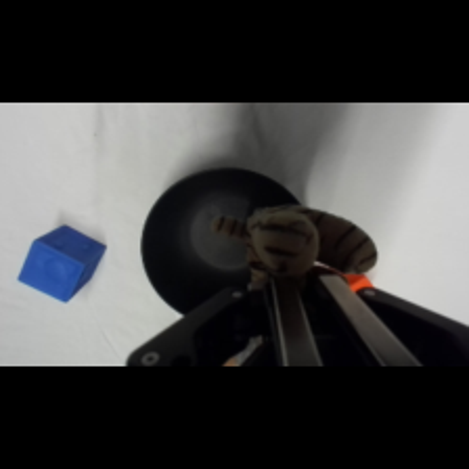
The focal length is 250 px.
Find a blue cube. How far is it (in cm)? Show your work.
Pixel: (61, 262)
Opposite edges: (46, 291), (76, 231)
Span in pixels = sqrt((76 - 46)^2 + (291 - 231)^2) = 67 px
Actual span: about 7.1 cm
Distance = focal length * actual span / span in pixels = 250 * 7.1 / 67 = 26.5 cm
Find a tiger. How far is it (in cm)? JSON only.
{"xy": [275, 254], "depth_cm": 12.2}
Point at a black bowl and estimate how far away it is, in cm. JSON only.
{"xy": [187, 264], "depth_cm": 30.6}
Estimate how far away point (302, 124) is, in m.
0.273
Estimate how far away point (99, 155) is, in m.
0.278
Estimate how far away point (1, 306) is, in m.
0.337
